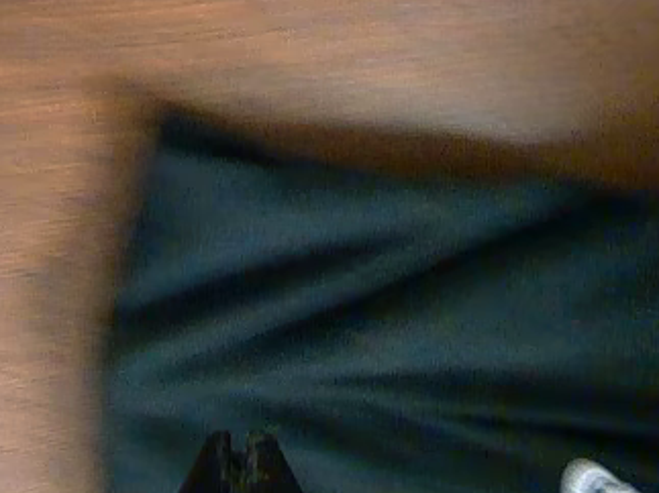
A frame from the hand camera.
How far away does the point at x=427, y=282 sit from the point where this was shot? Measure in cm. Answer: Roughly 18cm.
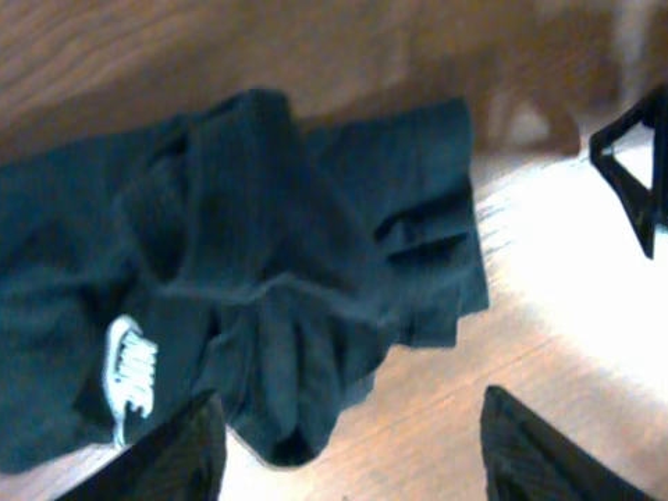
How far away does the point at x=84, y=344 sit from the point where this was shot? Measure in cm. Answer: Roughly 21cm.
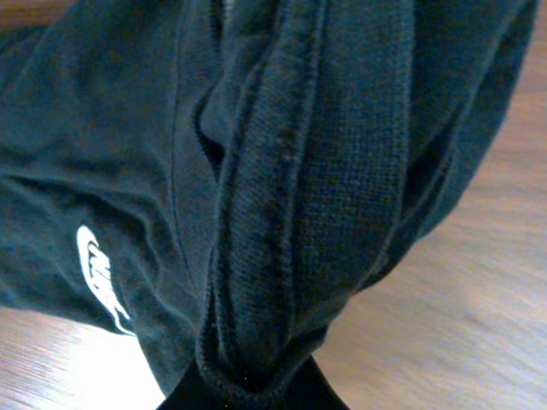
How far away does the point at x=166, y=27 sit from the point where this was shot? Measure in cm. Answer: Roughly 14cm.
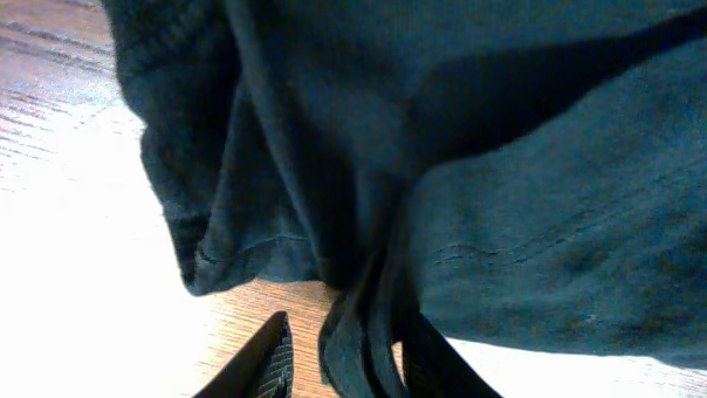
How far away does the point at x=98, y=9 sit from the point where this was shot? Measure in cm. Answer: Roughly 7cm.
